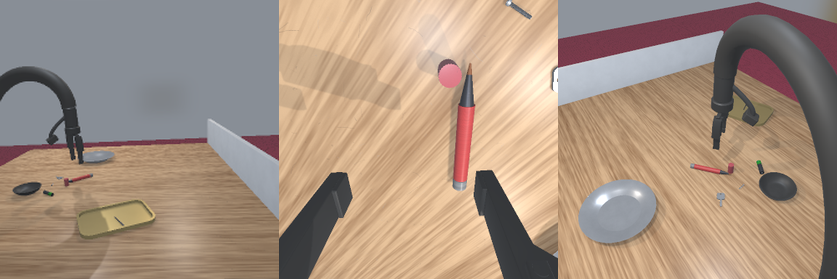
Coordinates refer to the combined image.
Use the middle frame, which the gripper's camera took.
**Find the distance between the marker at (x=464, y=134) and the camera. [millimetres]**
194 millimetres

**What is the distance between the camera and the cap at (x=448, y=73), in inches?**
6.1 inches

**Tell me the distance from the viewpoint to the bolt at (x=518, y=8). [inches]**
6.2 inches

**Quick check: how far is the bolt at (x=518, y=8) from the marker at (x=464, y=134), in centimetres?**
10.7 centimetres

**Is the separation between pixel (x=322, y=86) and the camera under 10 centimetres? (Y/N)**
N

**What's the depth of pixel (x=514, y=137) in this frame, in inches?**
8.3 inches

